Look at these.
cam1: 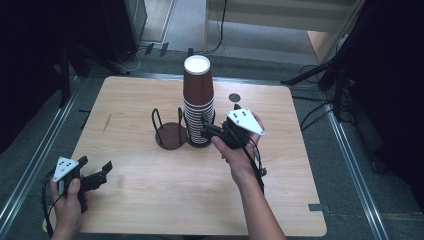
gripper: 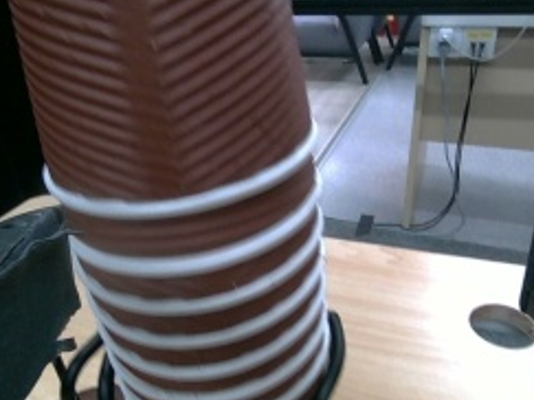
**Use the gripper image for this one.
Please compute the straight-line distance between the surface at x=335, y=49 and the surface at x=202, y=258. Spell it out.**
Three hundred twenty-four centimetres.

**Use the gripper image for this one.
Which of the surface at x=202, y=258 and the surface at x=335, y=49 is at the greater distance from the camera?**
The surface at x=335, y=49.

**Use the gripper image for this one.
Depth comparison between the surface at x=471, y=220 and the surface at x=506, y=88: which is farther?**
The surface at x=471, y=220.

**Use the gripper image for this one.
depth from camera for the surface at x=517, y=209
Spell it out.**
One hundred seventy-one centimetres.

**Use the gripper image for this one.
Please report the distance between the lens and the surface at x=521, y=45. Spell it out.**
One hundred twenty-eight centimetres.

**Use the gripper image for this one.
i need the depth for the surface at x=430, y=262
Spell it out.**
Forty-five centimetres.

